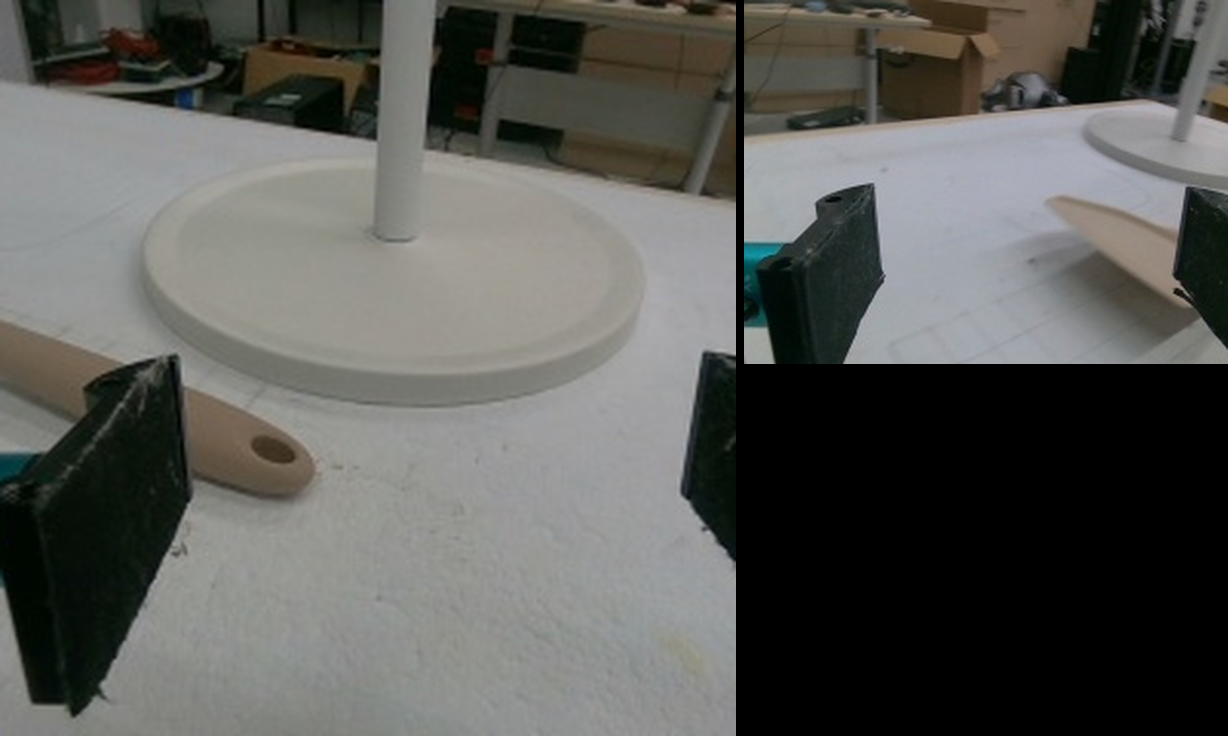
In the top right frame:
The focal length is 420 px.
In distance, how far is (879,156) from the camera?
0.370 metres

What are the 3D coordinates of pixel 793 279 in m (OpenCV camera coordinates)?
(-0.030, 0.015, 0.066)

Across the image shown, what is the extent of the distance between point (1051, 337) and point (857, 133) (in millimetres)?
293

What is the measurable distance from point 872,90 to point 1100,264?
6.237 feet

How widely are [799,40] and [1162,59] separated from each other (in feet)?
9.205

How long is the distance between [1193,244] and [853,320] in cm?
8.0

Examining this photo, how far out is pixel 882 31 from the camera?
2.262 meters

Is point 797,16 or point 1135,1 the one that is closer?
point 797,16

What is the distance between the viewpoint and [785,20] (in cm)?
133.3

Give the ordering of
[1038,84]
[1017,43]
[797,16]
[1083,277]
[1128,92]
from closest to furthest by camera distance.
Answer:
[1083,277]
[797,16]
[1038,84]
[1017,43]
[1128,92]

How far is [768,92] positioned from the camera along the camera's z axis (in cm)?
230.9

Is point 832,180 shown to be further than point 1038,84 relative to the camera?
No

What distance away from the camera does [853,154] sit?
0.367m

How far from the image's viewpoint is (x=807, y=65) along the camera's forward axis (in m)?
1.822

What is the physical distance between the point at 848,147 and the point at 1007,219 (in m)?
0.172

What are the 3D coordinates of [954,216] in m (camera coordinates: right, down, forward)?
(-0.021, 0.024, 0.290)

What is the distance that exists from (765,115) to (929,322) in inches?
99.71

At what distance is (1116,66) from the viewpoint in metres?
1.527

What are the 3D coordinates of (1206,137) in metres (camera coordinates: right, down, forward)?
(0.261, -0.053, 0.501)

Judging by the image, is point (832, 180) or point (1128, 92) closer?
point (832, 180)

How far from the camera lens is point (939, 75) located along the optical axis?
94.21 inches

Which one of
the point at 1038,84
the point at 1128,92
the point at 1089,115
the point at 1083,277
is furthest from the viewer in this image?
the point at 1128,92

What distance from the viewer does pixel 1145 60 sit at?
3.651 meters
